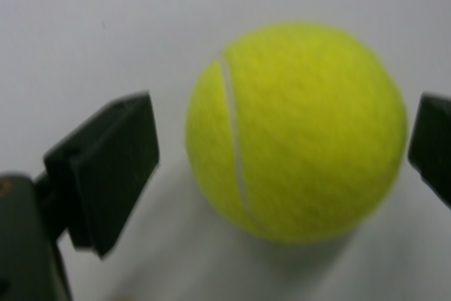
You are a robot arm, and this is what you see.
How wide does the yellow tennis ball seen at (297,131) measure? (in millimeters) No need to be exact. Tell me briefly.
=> The yellow tennis ball seen at (297,131): about 58 mm.
